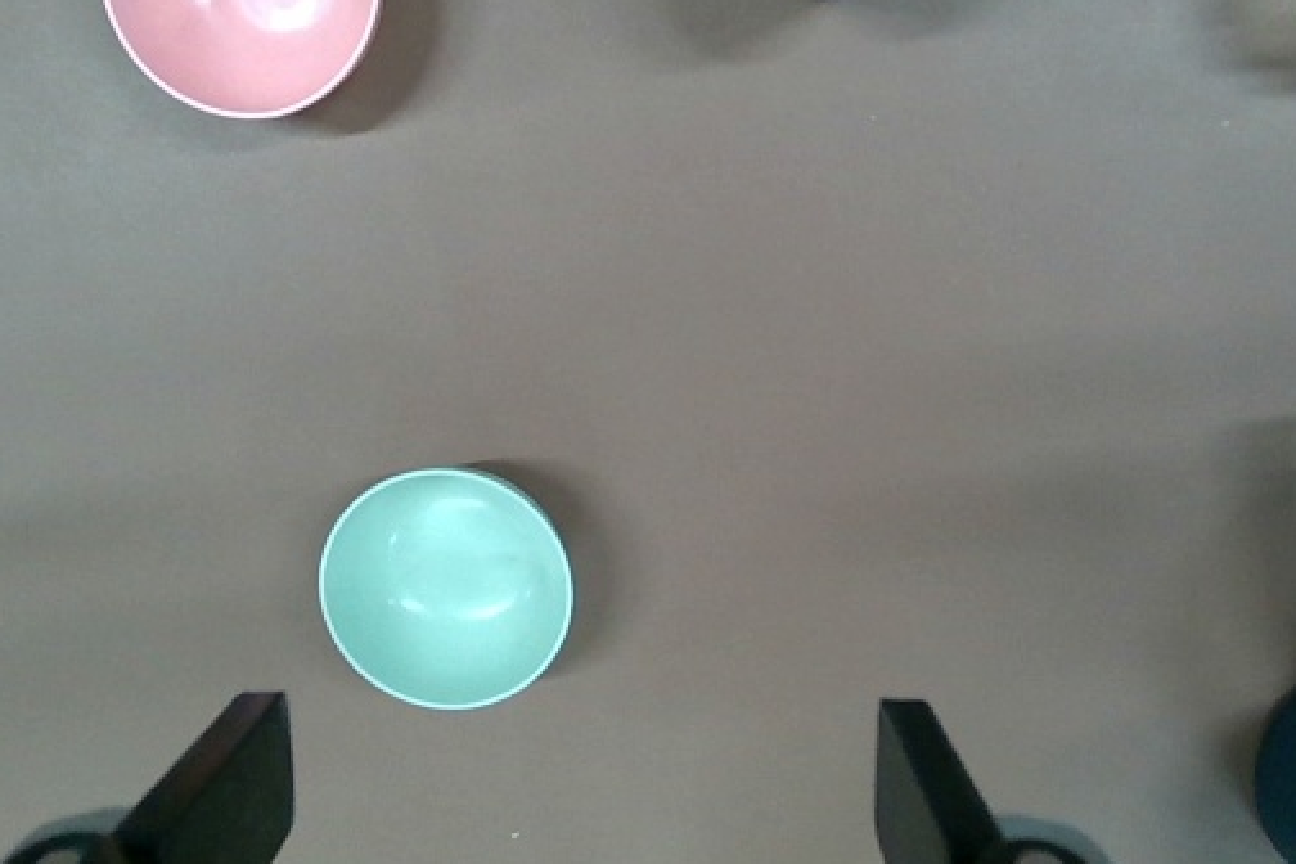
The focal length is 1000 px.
If someone accidentally deleted half the image and the green bowl @ (443, 561) vanished, which half went, right or left? -> left
Which border of the image, left or right, is farther from the green bowl @ (443, 561)? -> right
